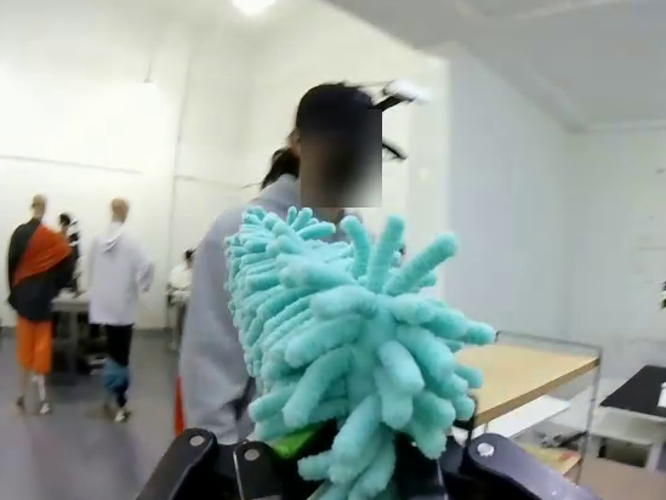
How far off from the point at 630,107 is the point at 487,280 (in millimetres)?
1699

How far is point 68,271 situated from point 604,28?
4.261 m

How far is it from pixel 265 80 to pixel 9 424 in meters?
6.174

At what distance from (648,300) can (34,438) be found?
4.731 metres

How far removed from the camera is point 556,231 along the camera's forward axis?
9.496 feet

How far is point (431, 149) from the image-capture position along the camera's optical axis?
7.308 ft

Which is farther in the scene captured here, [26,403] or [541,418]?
[26,403]

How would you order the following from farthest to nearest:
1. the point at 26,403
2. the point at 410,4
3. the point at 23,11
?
the point at 23,11, the point at 26,403, the point at 410,4

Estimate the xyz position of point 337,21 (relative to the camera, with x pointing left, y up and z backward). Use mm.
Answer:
(-58, 3125, -5475)

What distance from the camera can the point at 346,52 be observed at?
5.332m

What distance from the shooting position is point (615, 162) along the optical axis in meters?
2.787

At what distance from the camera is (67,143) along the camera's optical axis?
565.5 centimetres

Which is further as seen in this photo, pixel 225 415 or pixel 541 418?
pixel 541 418

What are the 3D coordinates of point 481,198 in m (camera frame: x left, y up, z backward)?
(-0.801, 0.282, -2.289)

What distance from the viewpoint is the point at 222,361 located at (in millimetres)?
730

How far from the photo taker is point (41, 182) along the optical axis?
5.491m

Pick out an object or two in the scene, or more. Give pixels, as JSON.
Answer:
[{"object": "turquoise fluffy duster", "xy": [346, 369]}]

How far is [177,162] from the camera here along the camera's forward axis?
6.760m
